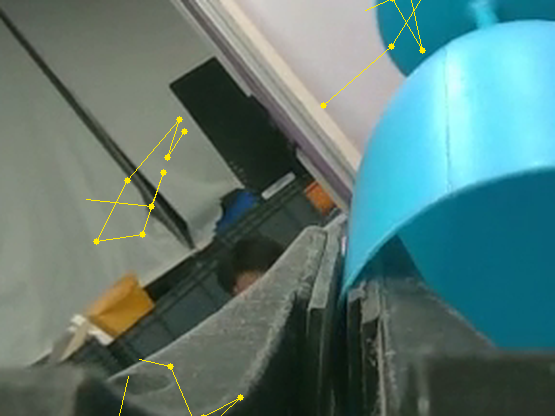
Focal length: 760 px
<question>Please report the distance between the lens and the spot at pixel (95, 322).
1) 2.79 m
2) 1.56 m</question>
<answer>1) 2.79 m</answer>
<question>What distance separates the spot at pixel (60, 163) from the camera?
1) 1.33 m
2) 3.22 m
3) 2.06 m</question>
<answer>2) 3.22 m</answer>
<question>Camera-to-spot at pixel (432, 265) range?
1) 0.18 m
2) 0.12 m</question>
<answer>2) 0.12 m</answer>
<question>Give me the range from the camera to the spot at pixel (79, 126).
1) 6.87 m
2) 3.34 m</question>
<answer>2) 3.34 m</answer>
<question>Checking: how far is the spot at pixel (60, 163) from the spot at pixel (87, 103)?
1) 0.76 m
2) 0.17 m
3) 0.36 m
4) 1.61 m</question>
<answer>3) 0.36 m</answer>
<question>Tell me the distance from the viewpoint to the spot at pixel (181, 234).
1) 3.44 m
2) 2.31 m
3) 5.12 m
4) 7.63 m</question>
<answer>1) 3.44 m</answer>
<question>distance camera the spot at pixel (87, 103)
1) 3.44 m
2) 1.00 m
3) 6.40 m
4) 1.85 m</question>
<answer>1) 3.44 m</answer>
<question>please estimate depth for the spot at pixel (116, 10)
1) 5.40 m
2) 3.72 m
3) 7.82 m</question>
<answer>2) 3.72 m</answer>
